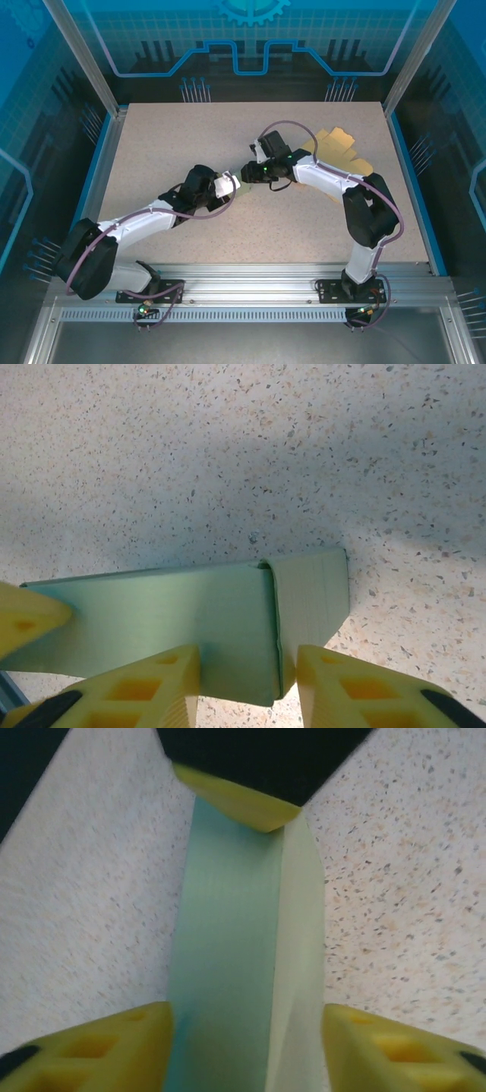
<question>Determine whether the gripper is lined up with the box at (x=190, y=622) to a tolerance of 0.3 inches. Return a boolean.</question>
<answer>false</answer>
<question>How much reach is still needed along the approach axis to get level with the box at (x=190, y=622)?</question>
<answer>about 0.3 inches</answer>
